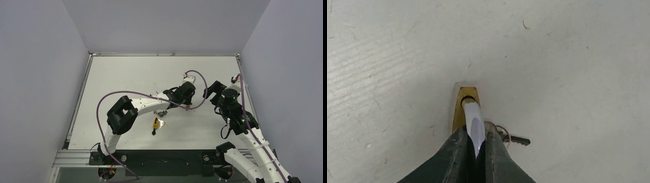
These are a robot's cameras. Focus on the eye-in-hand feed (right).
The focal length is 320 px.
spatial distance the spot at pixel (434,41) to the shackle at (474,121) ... 4.0 inches
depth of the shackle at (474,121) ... 5.3 inches
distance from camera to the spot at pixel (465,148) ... 4.6 inches
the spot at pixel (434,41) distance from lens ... 8.7 inches
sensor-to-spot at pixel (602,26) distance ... 9.9 inches
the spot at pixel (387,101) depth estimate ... 8.4 inches
